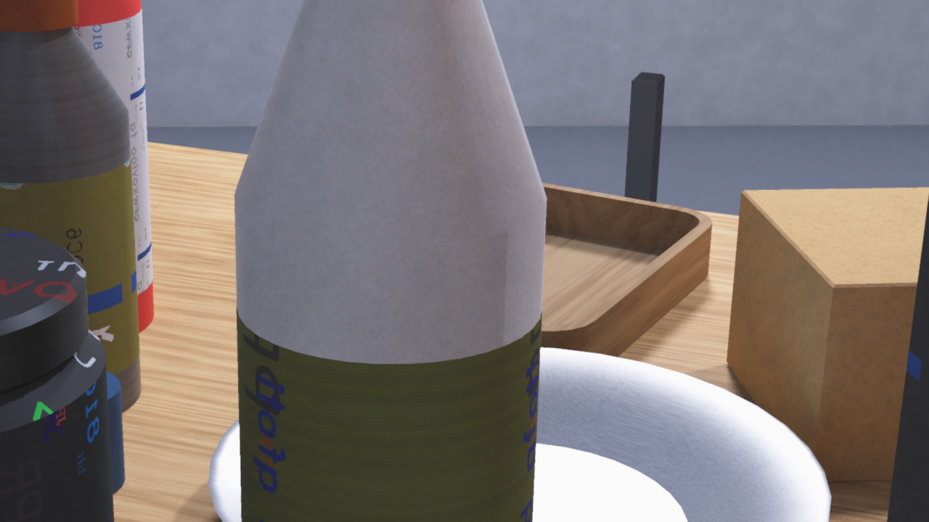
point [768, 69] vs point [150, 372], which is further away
point [768, 69]
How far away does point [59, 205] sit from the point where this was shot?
19.8 inches
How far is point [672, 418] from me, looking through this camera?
20.3 inches
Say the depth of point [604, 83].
154.5 inches
